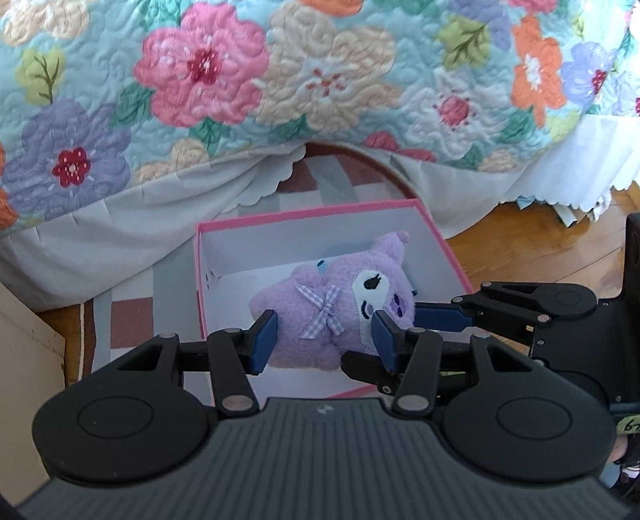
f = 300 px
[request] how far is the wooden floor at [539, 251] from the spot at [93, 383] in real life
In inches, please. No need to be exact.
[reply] ~30 inches
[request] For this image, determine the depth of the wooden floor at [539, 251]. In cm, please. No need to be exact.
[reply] ~57 centimetres
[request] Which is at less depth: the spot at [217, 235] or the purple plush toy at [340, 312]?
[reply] the purple plush toy at [340, 312]
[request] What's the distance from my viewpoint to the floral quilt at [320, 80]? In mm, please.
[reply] ~276 millimetres
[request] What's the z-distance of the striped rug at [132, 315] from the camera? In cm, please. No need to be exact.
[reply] ~33 centimetres
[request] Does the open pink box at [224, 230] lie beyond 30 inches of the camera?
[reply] no
